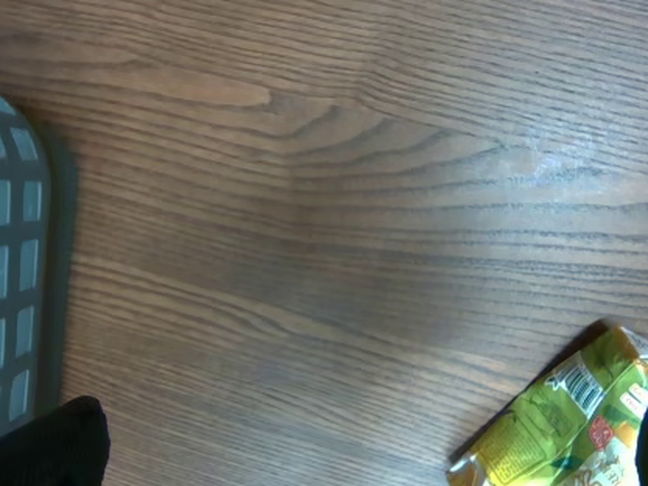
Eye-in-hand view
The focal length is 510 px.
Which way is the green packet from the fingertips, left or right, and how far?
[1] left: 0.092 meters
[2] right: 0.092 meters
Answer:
2
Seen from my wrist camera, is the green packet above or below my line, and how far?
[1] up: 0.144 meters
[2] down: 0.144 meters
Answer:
2
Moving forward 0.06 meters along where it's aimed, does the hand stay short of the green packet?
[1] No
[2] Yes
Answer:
2
